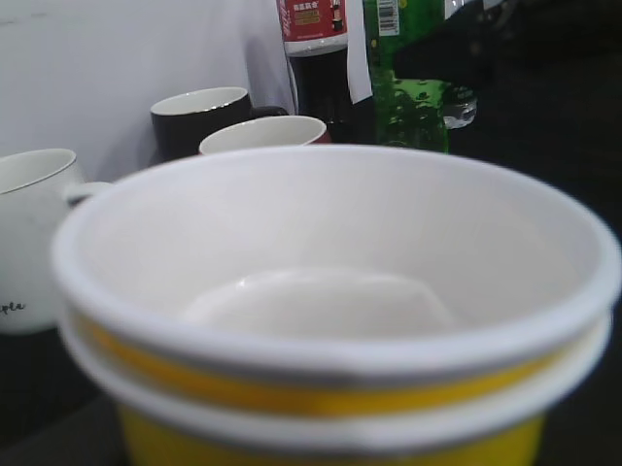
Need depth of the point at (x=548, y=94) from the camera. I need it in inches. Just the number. 20.6
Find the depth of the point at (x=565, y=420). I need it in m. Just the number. 0.180
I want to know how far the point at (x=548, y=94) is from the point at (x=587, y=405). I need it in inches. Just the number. 16.7
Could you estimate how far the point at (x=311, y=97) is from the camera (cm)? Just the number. 44.2
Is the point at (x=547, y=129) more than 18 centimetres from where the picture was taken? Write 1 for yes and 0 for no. 1
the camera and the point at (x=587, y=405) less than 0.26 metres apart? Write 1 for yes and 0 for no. 1
